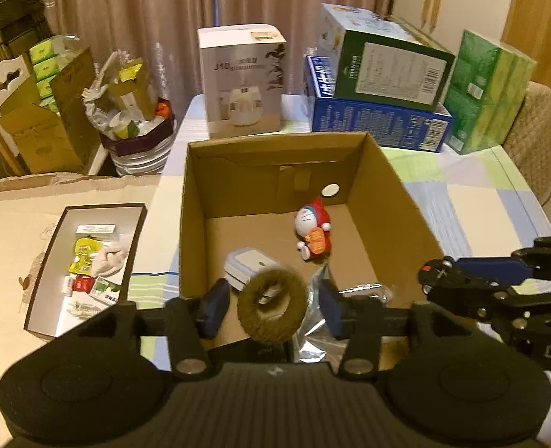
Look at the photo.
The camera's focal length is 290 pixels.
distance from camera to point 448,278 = 147 mm.
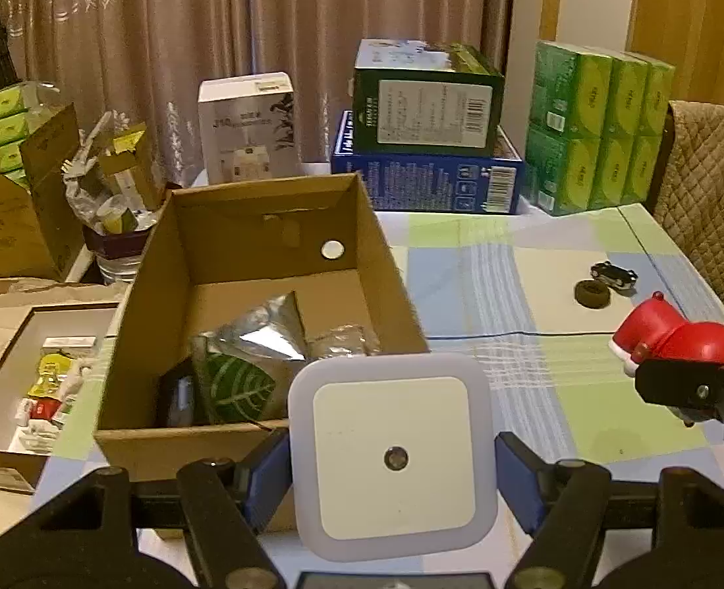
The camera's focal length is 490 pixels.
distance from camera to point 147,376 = 371 mm.
